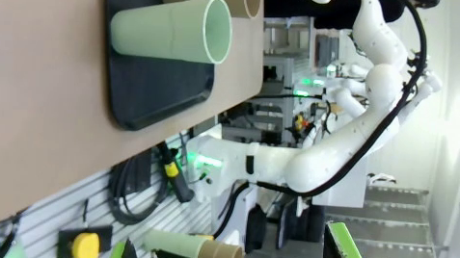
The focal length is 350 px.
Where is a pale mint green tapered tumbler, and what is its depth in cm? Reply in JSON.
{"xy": [186, 30], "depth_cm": 41.7}
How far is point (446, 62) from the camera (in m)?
4.427
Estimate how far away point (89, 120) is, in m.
0.466
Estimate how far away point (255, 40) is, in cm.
106.3
